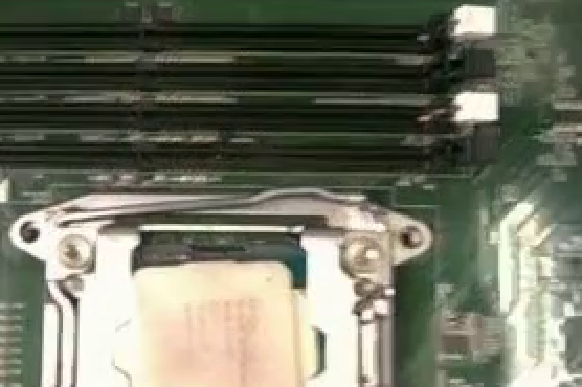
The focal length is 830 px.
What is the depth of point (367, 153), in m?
0.204
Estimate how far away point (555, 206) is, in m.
0.206
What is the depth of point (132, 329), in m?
0.197
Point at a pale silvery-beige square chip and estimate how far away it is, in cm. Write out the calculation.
Pixel: (218, 362)
Edge pixels: (135, 355), (302, 355)
Apparent size = 302 - 135 = 167 px
True size ≈ 3.9 cm
Depth = focal length · true size / apparent size = 830 · 3.9 / 167 = 19.4 cm
